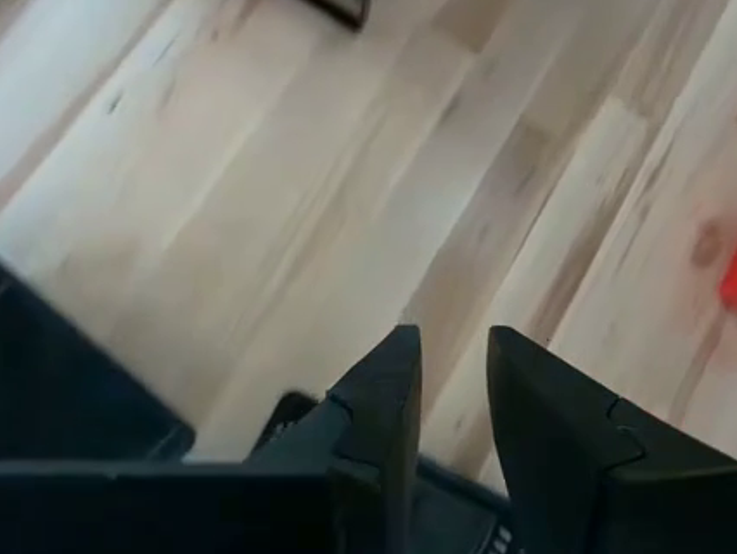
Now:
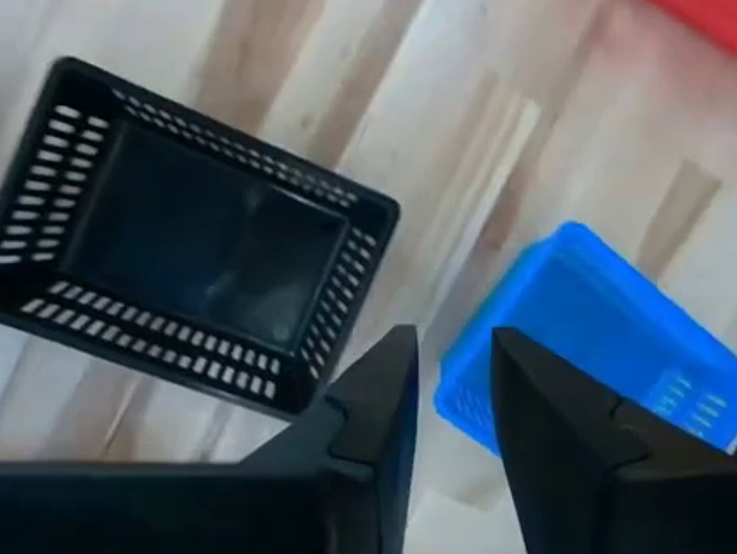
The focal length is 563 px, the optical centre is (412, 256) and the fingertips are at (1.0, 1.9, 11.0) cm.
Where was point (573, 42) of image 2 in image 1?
[691, 352]
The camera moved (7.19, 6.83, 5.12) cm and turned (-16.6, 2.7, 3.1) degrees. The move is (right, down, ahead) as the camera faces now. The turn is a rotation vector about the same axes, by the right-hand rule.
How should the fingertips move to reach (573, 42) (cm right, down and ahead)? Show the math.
In image 1: (691, 352)
Lens distortion: small
Without the rotation = (691, 352) rotated by (16.6, -2.7, -3.1) degrees = (658, 173)
Disparity in y = 173 - 42 = 131 px
Pixels from centre = 173 - 256 = -83 px
Depth = (focal length * move down - pixels from centre * move ahead) / disparity = (563 * 6.83 - (-83) * 5.12) / 131 = (3845.29 - (-424.96)) / 131 = 4270.25 / 131 = 32.6 cm
Right of the camera ~ 9.5 cm
Down from the camera ~ -12.5 cm
From the fingertips = (right, down, depth) - fingertips = (9.5, -12.5, 32.6) - (1.0, 1.9, 11.0) = (8.5, -14.4, 21.6) cm
Between the fingers? no
